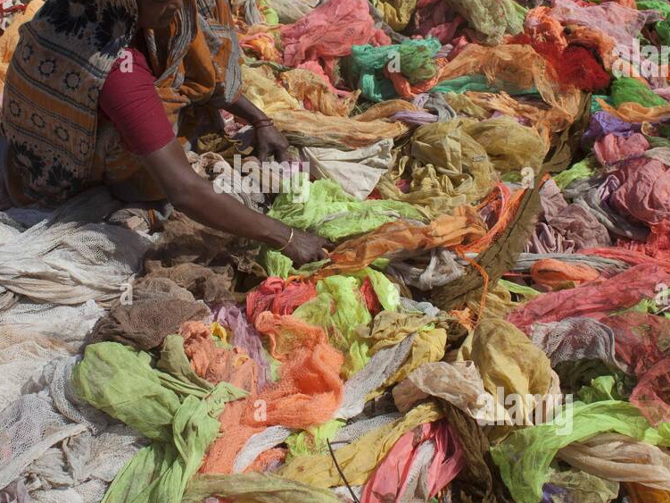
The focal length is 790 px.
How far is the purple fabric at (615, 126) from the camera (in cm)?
372.1
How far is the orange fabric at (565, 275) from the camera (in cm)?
312.7
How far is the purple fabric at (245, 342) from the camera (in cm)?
289.6
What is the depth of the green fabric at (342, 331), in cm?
289.8
